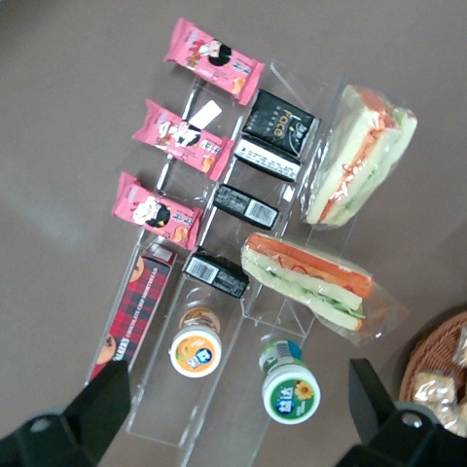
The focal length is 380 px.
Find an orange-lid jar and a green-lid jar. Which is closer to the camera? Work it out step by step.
Orange-lid jar: pixel (195, 351), depth ≈ 40.5 cm
Green-lid jar: pixel (290, 390), depth ≈ 35.5 cm
Comparison: 35.5 < 40.5
Closer: green-lid jar
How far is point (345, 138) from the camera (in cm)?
32.8
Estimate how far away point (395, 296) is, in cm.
59.9
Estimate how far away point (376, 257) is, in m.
0.587
